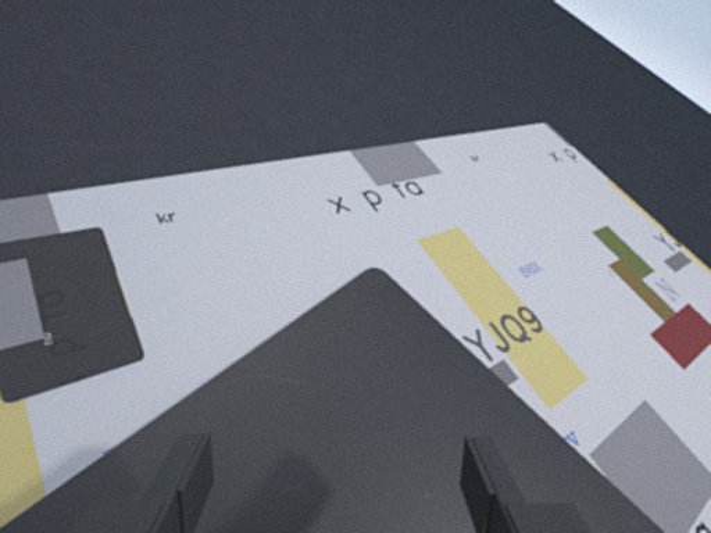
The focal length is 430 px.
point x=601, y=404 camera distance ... 27.0 cm
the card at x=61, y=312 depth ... 20.2 cm
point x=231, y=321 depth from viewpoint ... 22.7 cm
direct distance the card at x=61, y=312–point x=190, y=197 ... 10.1 cm
